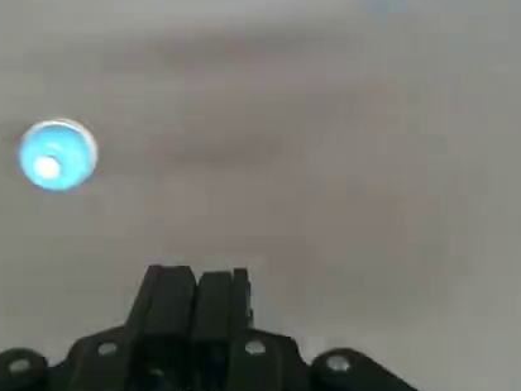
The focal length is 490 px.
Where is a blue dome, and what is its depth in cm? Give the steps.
Pixel: (57, 149)
Endpoints: (19, 155), (96, 155)
Apparent span = 96 - 19 = 77 px
True span ≈ 6.4 cm
Depth = focal length * true span / apparent span = 490 * 6.4 / 77 = 40.7 cm
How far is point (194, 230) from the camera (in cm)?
47.2
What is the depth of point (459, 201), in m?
0.465
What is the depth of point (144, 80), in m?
0.424
